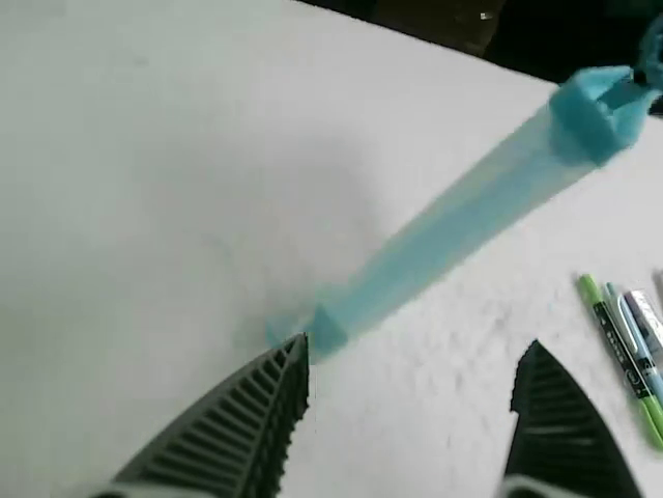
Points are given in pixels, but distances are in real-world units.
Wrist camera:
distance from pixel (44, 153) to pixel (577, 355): 451mm
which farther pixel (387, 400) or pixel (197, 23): pixel (197, 23)
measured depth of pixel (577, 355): 355mm
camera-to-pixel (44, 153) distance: 384mm
